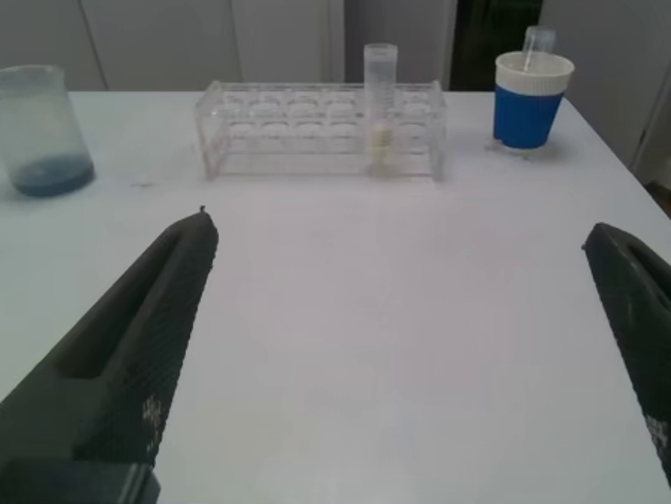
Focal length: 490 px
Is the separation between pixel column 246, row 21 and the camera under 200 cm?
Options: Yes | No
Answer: Yes
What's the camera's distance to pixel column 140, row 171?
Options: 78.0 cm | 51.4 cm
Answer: 51.4 cm
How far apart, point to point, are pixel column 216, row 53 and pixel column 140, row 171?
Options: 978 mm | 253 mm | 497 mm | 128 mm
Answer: 978 mm
